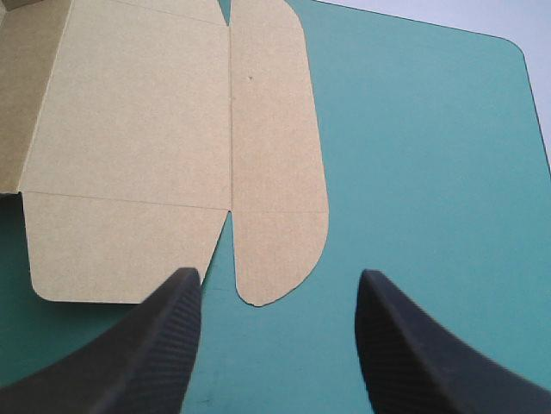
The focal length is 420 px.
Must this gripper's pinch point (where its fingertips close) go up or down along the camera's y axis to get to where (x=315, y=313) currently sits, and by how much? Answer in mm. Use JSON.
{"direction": "down", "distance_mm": 80}

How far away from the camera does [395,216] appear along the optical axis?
43.8 centimetres

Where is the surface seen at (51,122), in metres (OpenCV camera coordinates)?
(-0.218, -0.062, 0.418)

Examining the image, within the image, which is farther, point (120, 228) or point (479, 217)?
point (479, 217)

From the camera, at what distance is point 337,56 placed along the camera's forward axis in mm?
553

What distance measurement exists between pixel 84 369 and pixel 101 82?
1.440 feet

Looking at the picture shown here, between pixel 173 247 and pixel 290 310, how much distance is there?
0.117m

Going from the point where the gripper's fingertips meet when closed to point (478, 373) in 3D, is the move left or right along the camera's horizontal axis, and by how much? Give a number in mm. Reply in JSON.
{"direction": "right", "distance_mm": 33}

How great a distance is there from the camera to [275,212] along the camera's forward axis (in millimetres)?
424

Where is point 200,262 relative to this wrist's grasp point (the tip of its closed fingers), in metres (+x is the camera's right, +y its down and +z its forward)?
(-0.067, 0.034, 0.252)

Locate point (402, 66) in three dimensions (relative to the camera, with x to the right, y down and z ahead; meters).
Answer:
(0.166, -0.156, 0.556)

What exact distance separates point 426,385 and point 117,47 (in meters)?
0.501

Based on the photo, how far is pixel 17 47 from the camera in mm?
468

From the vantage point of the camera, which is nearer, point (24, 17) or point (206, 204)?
point (206, 204)

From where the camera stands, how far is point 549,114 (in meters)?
0.541

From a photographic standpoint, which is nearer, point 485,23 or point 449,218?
point 449,218

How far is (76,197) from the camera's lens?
381 mm

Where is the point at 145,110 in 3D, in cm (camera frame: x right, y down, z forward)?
(-13.8, -8.1, 45.6)

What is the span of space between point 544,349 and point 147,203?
0.383m

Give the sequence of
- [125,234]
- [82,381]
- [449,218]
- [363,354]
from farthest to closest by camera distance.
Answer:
[449,218] → [125,234] → [363,354] → [82,381]

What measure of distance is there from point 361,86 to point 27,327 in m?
0.428

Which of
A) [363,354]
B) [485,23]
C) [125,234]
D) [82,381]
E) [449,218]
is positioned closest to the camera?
[82,381]

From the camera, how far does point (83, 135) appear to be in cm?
41.8

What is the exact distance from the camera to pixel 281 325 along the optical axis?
1.207 ft

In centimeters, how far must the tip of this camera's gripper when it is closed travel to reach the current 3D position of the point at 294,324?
26.3

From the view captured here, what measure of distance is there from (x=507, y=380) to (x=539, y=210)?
18.20 inches

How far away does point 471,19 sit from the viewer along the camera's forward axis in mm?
626
